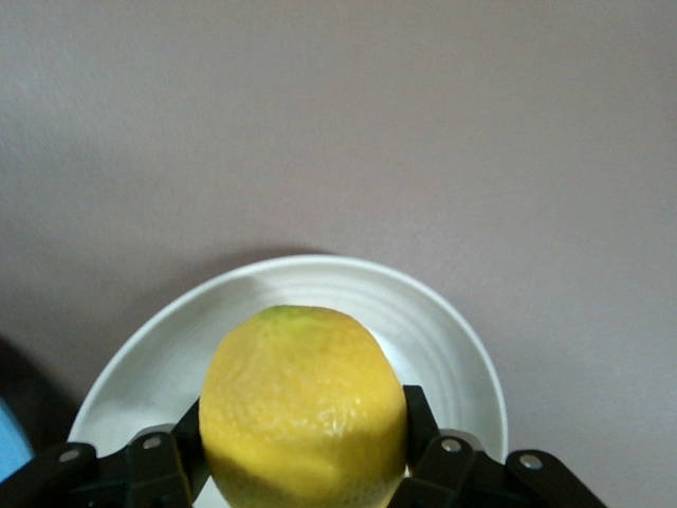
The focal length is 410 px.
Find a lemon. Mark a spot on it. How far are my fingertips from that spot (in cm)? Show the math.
Where the fingertips would meet: at (316, 413), depth ≈ 16.4 cm
Lemon: at (304, 406), depth ≈ 11.4 cm
Ahead = object depth − fingertip depth = 11.4 − 16.4 = -5.0 cm
Right of the fingertips ≈ 0.0 cm
Down from the fingertips ≈ -2.1 cm
Total distance = √(ahead² + right² + down²) = √((-5.0)² + 0.0² + (-2.1)²) = 5.4 cm
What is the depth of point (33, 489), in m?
0.096
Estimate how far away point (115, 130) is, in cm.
17.0
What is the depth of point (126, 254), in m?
0.174
